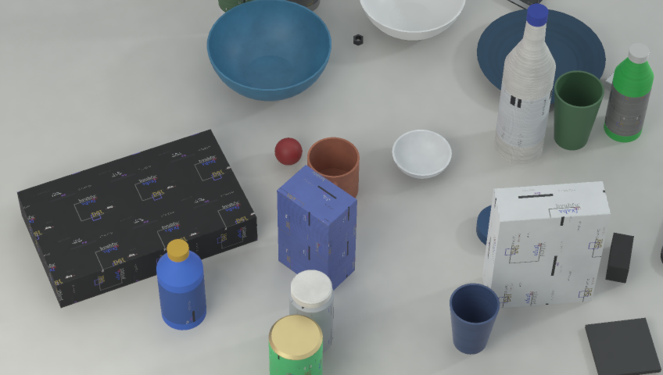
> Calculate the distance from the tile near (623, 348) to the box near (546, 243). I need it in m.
about 0.20 meters
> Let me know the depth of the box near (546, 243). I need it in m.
about 2.48 meters
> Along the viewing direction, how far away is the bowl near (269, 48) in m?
about 2.90 meters
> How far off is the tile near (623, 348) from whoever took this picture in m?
about 2.55 meters
